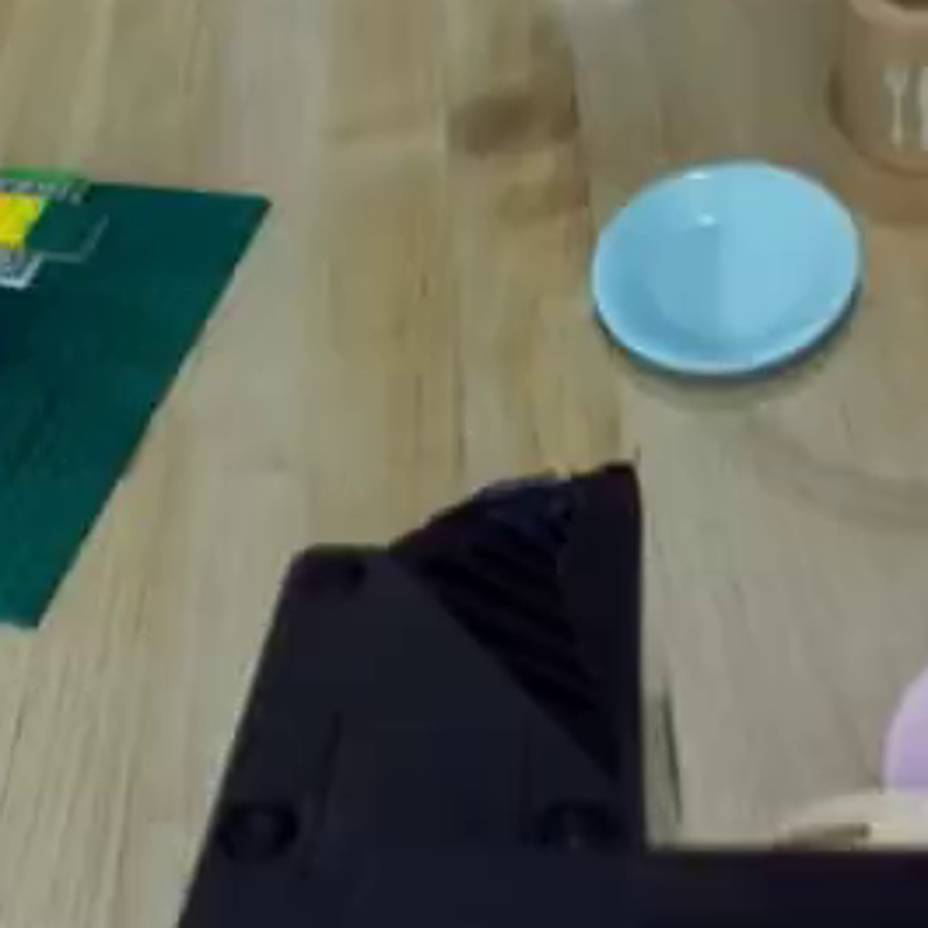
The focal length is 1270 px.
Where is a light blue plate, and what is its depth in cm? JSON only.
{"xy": [730, 246], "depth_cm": 38.8}
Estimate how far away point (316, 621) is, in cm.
13.1
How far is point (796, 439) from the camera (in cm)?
35.0
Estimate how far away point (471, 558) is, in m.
0.146
